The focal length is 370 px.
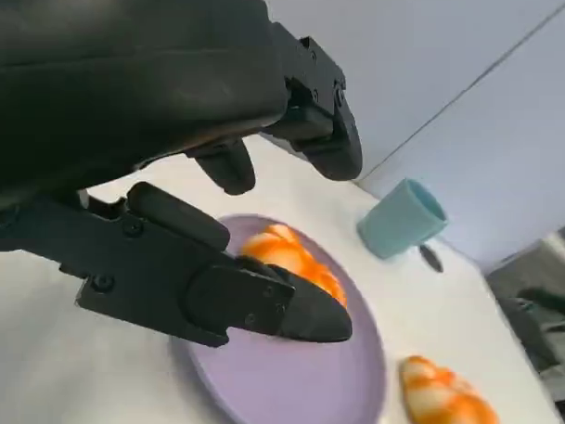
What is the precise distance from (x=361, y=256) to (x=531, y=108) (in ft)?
0.982

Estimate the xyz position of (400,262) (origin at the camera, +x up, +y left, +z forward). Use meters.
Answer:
(-0.072, -0.168, 0.517)

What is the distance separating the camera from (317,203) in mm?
481

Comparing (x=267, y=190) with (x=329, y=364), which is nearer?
(x=329, y=364)

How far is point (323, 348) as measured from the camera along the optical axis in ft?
1.050

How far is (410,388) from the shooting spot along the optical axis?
34.3 centimetres

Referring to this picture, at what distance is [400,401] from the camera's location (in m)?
0.340

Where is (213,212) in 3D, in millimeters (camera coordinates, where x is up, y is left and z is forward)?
(0, 65, 353)

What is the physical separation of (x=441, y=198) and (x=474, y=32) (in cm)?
26.2

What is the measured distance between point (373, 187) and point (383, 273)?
16.6 centimetres

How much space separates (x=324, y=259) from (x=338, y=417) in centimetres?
14.3

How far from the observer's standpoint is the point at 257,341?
28.4cm

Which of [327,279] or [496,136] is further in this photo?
[496,136]

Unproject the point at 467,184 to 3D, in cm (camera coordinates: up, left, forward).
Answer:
(4.4, -29.0, 56.4)

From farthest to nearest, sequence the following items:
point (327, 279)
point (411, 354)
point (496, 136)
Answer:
point (496, 136), point (411, 354), point (327, 279)

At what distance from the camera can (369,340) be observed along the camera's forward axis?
0.337 metres

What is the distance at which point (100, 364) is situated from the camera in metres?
0.212

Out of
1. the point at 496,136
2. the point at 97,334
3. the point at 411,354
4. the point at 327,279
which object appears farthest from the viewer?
the point at 496,136

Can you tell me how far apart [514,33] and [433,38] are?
90 mm

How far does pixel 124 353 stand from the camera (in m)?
0.223

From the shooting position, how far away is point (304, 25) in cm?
41.7

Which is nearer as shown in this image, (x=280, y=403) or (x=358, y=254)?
(x=280, y=403)
